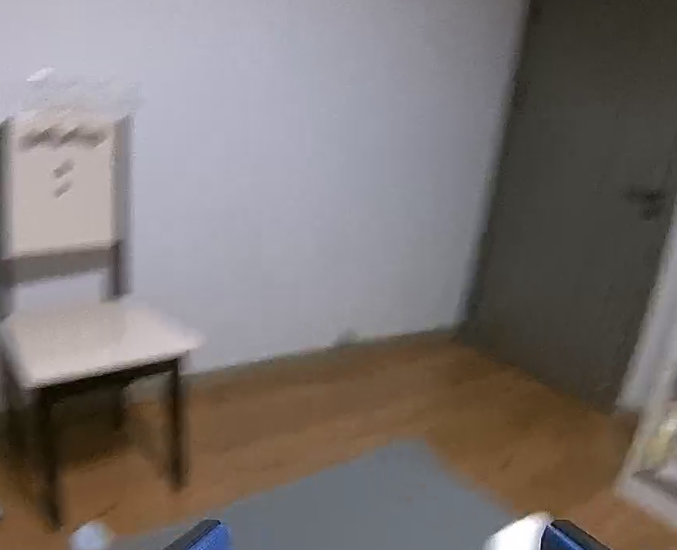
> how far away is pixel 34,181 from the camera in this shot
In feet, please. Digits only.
5
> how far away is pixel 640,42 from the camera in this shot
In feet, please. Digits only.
7
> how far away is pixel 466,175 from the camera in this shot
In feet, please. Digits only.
9
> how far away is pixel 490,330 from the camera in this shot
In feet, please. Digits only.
9
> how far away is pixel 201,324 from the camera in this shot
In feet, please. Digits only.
6
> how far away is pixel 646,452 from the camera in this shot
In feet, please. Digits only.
6
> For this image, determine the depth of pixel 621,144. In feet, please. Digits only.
7
